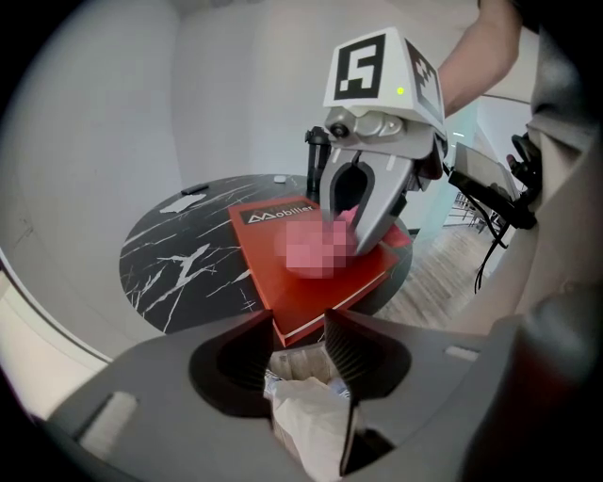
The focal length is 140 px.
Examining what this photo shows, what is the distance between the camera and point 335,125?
4.04 inches

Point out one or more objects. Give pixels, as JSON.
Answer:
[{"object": "crumpled white packet", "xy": [306, 405]}]

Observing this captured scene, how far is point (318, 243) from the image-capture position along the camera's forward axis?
11.0 centimetres

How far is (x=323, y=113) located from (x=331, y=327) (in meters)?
1.117

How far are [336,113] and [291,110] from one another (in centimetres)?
94.1

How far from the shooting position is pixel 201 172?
81.1 centimetres

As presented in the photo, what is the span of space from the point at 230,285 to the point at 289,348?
3.96 inches

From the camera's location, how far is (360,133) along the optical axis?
99mm

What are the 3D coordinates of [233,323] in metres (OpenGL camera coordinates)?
(-0.036, -0.044, -0.066)

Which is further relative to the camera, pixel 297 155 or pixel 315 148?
pixel 297 155

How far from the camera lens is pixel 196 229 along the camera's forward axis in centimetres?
25.4

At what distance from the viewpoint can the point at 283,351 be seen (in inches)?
4.34

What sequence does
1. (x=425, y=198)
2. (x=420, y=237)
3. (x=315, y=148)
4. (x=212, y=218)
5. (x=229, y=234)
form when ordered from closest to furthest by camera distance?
(x=229, y=234)
(x=212, y=218)
(x=315, y=148)
(x=425, y=198)
(x=420, y=237)

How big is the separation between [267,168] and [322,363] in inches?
47.78

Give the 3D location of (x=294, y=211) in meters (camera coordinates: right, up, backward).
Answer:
(-0.013, 0.056, -0.259)

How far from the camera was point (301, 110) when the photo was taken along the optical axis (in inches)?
28.10

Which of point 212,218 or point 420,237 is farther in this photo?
point 420,237

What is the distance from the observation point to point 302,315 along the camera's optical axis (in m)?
0.108
